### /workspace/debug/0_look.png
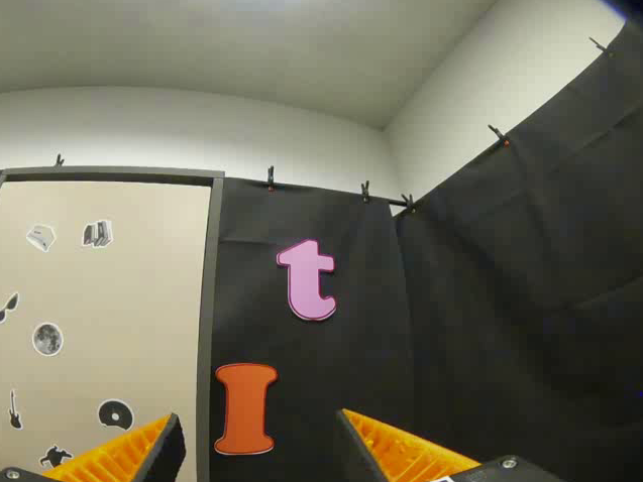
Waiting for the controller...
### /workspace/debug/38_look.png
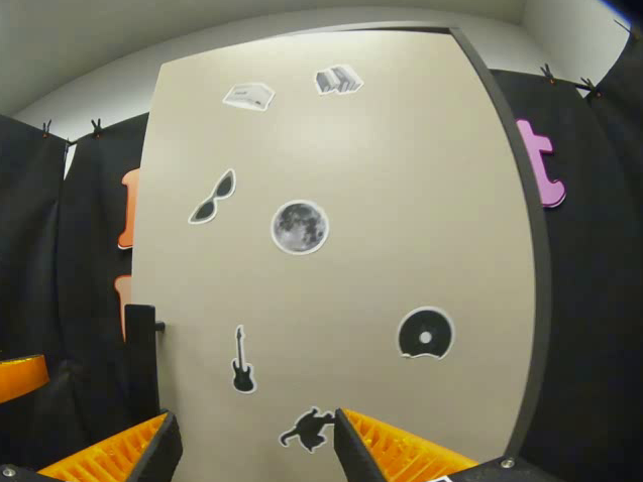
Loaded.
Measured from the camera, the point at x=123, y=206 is 98.1 centimetres away.
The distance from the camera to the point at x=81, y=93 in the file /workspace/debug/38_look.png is 126.6 centimetres.
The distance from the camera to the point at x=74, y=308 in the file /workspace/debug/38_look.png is 85.4 centimetres.
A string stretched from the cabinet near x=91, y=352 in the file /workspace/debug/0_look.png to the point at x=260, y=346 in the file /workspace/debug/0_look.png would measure 56.1 centimetres.
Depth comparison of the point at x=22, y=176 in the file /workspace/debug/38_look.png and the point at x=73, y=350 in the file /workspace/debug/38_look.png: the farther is the point at x=22, y=176 in the file /workspace/debug/38_look.png.
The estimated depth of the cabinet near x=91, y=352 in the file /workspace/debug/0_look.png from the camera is 29.5 centimetres.
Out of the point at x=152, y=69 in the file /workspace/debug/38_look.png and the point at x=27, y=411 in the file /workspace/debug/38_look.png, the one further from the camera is the point at x=152, y=69 in the file /workspace/debug/38_look.png.
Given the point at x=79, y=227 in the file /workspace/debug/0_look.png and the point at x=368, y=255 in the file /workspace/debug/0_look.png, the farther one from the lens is the point at x=368, y=255 in the file /workspace/debug/0_look.png.
